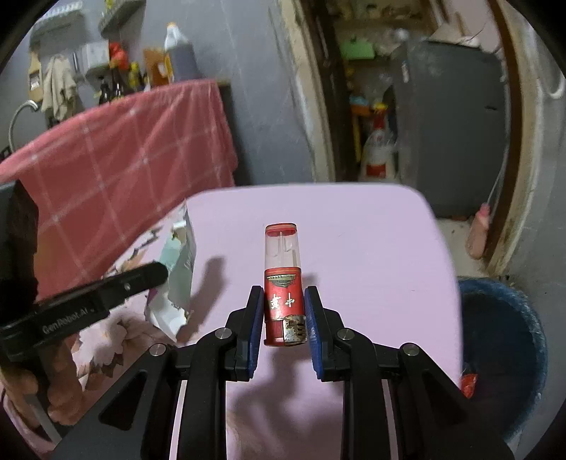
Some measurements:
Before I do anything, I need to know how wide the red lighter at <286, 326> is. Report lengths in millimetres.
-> 20 mm
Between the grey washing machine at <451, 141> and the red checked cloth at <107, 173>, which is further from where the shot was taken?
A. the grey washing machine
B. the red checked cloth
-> A
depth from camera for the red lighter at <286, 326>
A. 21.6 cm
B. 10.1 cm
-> B
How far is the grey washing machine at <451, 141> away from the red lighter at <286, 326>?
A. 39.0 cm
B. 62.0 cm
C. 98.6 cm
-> C
